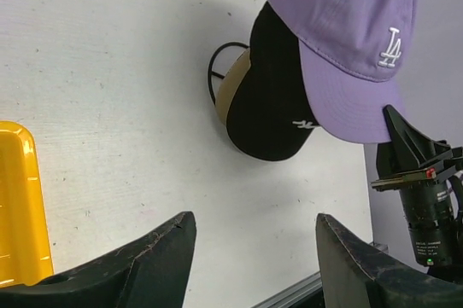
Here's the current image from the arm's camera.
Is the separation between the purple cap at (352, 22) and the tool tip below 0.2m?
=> no
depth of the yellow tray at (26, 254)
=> around 0.31m
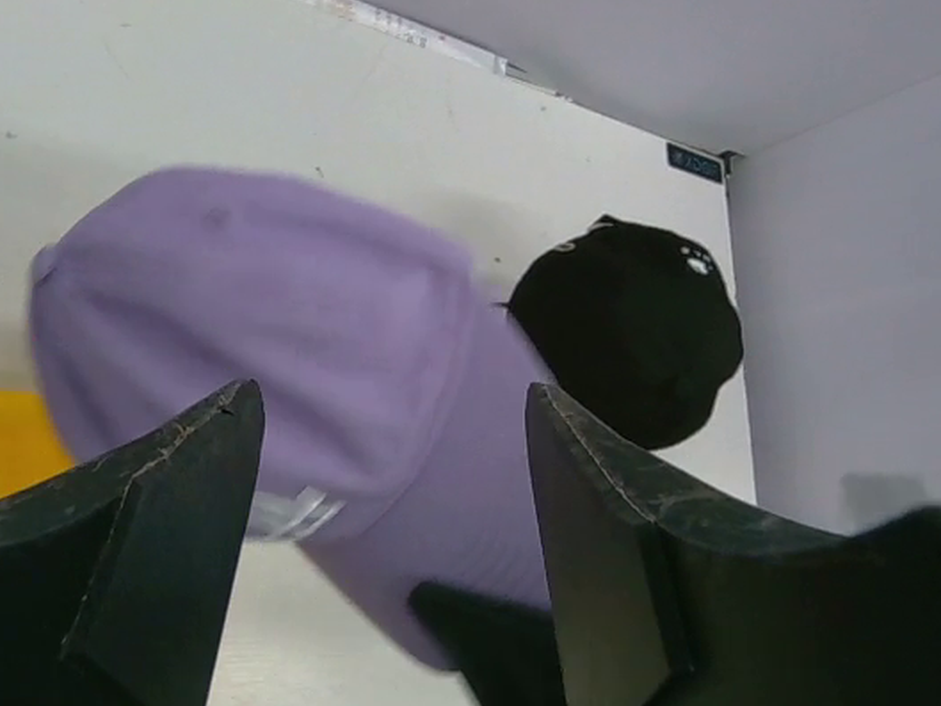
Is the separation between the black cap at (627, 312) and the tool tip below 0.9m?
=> yes
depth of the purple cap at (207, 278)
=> around 0.24m
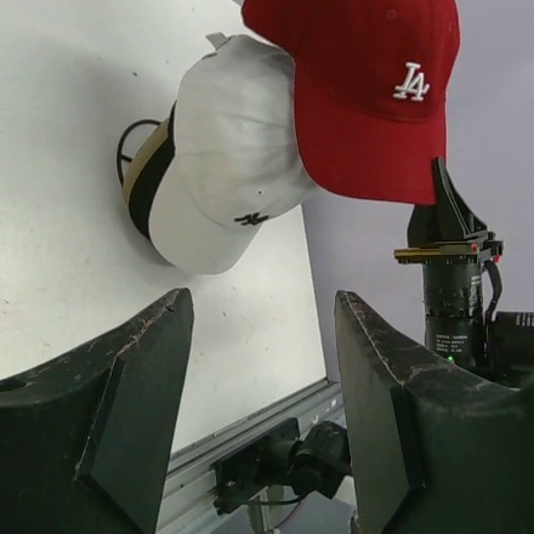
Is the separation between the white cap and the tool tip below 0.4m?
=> yes
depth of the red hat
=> around 0.36m
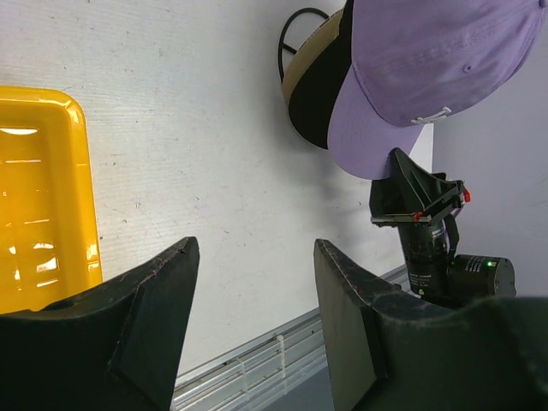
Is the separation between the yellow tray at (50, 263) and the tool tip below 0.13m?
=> no
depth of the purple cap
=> around 0.28m
